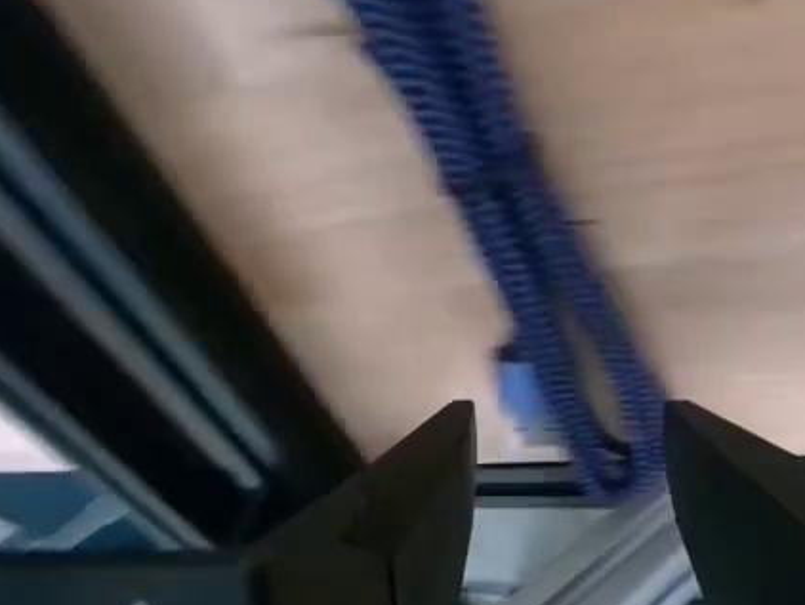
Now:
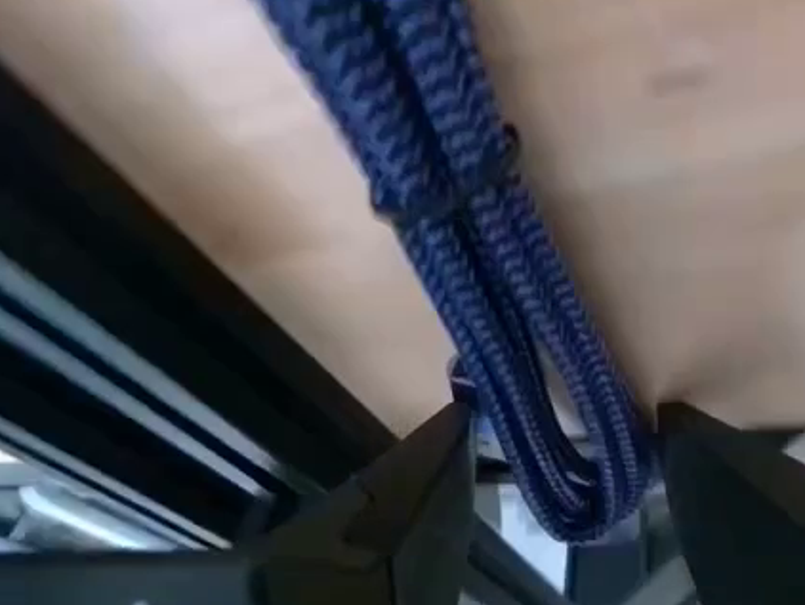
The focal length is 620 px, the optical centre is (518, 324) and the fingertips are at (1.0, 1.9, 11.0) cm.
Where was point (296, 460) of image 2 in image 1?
[295, 459]
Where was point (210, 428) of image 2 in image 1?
[229, 415]
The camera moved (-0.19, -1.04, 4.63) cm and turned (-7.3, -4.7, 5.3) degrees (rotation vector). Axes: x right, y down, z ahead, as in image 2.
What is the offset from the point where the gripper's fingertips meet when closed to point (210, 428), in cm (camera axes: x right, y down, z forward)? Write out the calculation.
Match in image 1: (229, 415)
Lens distortion: small
Without the rotation = (229, 415) rotated by (7.3, 4.7, -5.3) degrees = (297, 356)
Disparity in x = 297 − 210 = 87 px
Pixels from centre = 297 − 518 = -221 px
Depth = (focal length × move right − pixels from centre × move ahead) / disparity = (620 × (-0.19) − (-221) × 4.63) / 87 = (-117.8 − (-1023.23)) / 87 = 905.43 / 87 = 10.4 cm
Right of the camera = (x − centre x) × depth / focal length = (210 − 518) × 10.4 / 620 = -5.2 cm
Down from the camera = (y − centre y) × depth / focal length = (428 − 324) × 10.4 / 620 = 1.7 cm
Offset = (right, down, depth) − fingertips = (-5.2, 1.7, 10.4) − (1.0, 1.9, 11.0) = (-6.2, -0.2, -0.6) cm
If I closed now, would that point be between the fingertips? no
